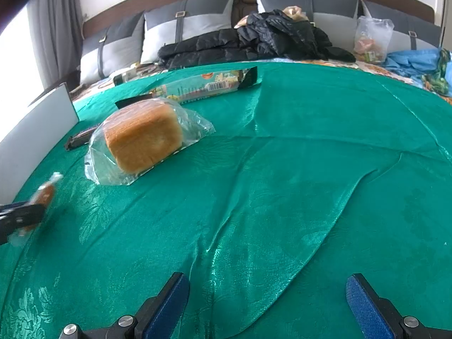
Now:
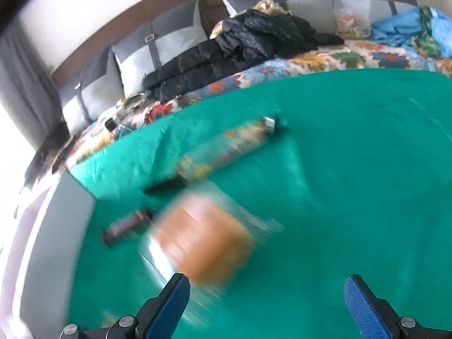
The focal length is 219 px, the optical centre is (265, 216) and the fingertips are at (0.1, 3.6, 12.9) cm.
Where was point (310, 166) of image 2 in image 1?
[266, 107]
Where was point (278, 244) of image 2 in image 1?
[206, 146]
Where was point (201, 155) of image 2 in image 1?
[175, 84]
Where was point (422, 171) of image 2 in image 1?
[383, 134]
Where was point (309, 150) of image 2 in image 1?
[271, 98]
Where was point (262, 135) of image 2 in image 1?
[234, 82]
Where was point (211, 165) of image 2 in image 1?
[181, 95]
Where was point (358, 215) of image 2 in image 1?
[298, 142]
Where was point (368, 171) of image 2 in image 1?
[324, 120]
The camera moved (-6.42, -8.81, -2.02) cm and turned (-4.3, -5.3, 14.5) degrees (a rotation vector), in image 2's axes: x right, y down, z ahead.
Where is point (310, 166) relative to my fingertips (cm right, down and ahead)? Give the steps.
Match in image 1: (266, 107)
Lens distortion: too large to triangulate
Depth ≈ 24.8 cm
Right of the camera ≈ 5.2 cm
Down from the camera ≈ -5.9 cm
Offset = (right, down, depth) − fingertips = (5.2, -5.9, 24.8) − (0.1, 3.6, 12.9) = (5.1, -9.5, 11.9) cm
Between the fingers? no
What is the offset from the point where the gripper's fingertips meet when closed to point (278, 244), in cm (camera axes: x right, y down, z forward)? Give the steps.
Match in image 1: (206, 146)
Lens distortion: small
With the camera's turn undone = (206, 146) rotated by (4.3, 5.3, -14.5) degrees = (208, 144)
Disparity in y = 144 − 244 = -100 px
Pixels from centre = 144 − 216 = -72 px
Depth = (focal length × move down − pixels from centre × move ahead) ÷ disparity = (219 × (-8.81) − (-72) × (-2.02)) ÷ (-100) = (-1929.39 − 145.44) ÷ (-100) = -2074.83 ÷ (-100) = 20.7 cm
Right of the camera = (x − centre x) × depth ÷ focal length = (278 − 265) × 20.7 ÷ 219 = 1.2 cm
Down from the camera = (y − centre y) × depth ÷ focal length = (244 − 216) × 20.7 ÷ 219 = 2.6 cm
Offset = (right, down, depth) − fingertips = (1.2, 2.6, 20.7) − (0.1, 3.6, 12.9) = (1.1, -1.0, 7.8) cm
Between the fingers? no
